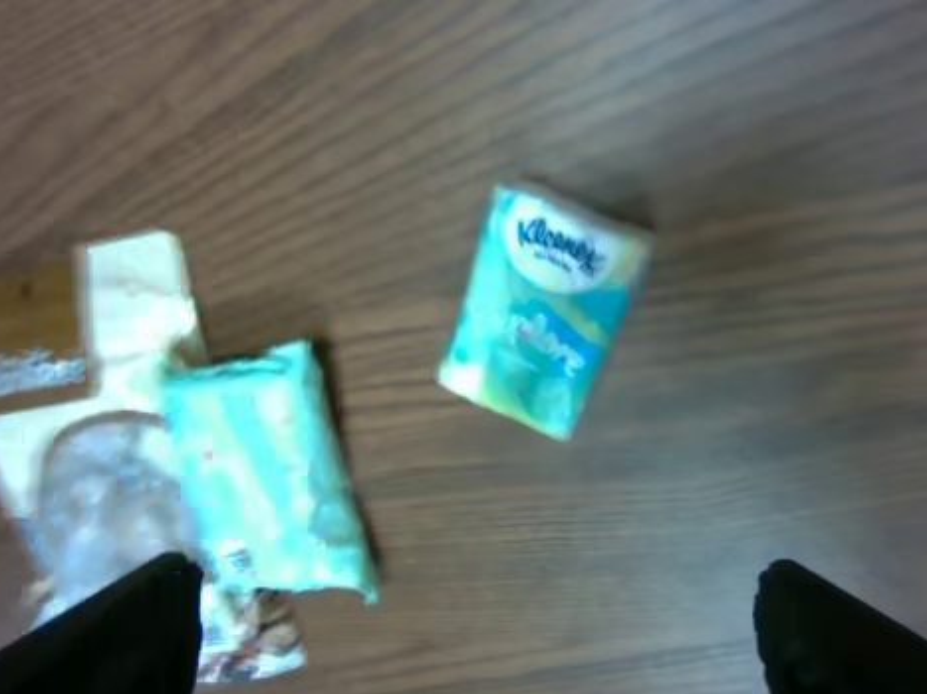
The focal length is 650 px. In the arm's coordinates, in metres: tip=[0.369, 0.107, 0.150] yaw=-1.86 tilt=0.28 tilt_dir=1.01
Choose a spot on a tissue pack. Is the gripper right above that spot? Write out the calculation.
Tissue pack: at (542, 312)
Going straight down, the gripper lands at: (596, 336)
Offset right in the picture ≈ -0.018 m
Offset up in the picture ≈ 0.006 m
Picture right, in the arm's axes = (cos(yaw), sin(yaw)) = (cos(-1.86), sin(-1.86)) = (-0.285, -0.958)
Picture up, in the arm's axes = (-sin(yaw), cos(yaw)) = (0.958, -0.285)
Move = offset right · picture right + offset up · picture up = -0.018 · (-0.285, -0.958) + 0.006 · (0.958, -0.285) = (0.011, 0.016) m
New position = tip + move = (0.369, 0.107) + (0.011, 0.016) = (0.380, 0.123) m
Length of the move = √(0.011² + 0.016²) = 0.019 m
Lined up (within 0.02 m)? 0.019 < 0.02, so yes
